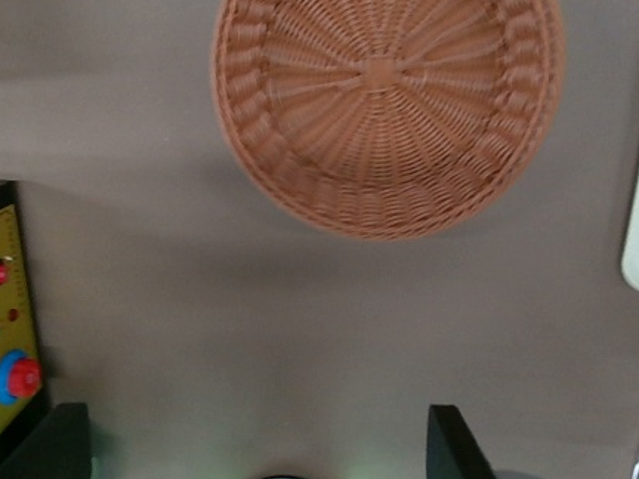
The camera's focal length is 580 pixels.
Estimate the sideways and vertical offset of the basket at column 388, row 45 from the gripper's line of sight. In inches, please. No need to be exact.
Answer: right 3, up 6
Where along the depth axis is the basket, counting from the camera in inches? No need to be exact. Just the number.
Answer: 20
